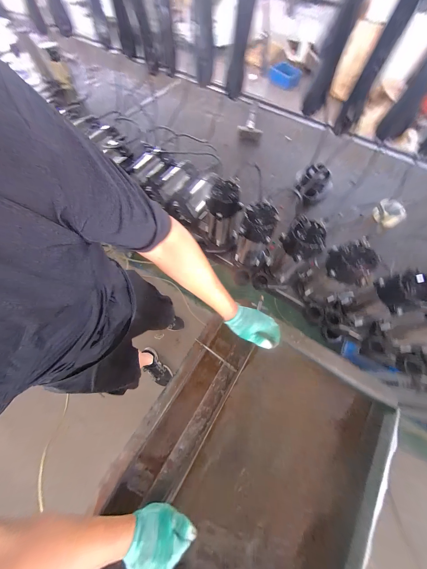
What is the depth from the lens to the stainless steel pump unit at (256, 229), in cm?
57.4
